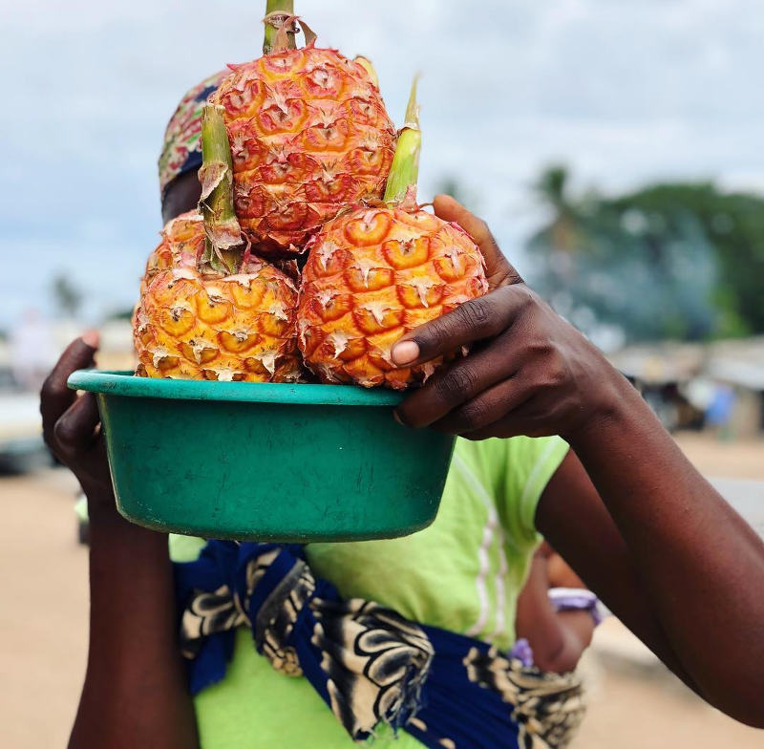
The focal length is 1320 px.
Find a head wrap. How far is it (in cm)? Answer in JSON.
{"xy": [185, 133], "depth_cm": 110.7}
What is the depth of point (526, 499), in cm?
106.0
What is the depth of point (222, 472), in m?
0.791
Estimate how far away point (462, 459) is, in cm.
109.5
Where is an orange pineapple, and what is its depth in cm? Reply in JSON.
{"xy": [383, 279], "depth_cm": 77.7}
